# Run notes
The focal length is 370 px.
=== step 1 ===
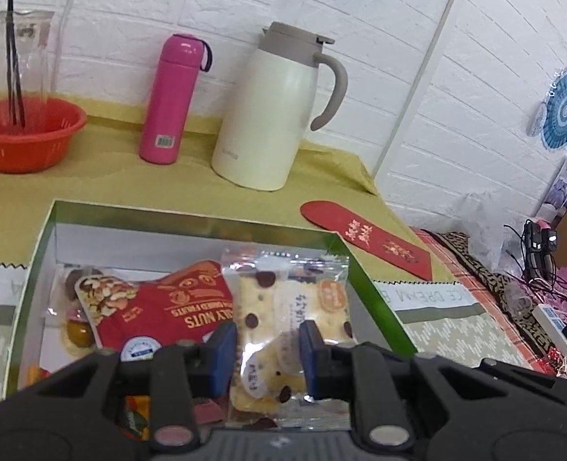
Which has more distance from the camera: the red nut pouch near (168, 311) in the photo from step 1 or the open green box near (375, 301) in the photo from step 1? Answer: the open green box
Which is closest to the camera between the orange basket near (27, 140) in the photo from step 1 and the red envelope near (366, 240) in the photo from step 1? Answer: the orange basket
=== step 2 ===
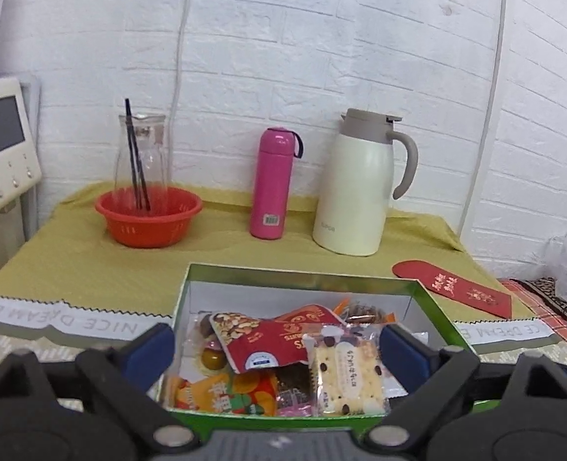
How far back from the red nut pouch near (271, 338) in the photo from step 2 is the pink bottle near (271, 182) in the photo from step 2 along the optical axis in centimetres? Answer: approx. 32.6 centimetres
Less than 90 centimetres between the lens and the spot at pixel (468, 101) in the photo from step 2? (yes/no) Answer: yes
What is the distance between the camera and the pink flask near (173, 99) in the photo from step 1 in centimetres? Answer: approx. 49.5 centimetres
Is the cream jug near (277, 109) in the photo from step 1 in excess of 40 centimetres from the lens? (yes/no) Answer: yes
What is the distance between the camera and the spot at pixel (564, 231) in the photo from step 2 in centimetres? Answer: approx. 87.7 centimetres
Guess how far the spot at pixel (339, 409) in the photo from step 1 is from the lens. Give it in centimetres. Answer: approx. 15.1 centimetres
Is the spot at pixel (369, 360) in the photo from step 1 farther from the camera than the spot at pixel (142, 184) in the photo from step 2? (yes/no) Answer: no
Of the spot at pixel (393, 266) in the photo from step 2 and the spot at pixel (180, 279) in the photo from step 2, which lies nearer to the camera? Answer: the spot at pixel (180, 279) in the photo from step 2
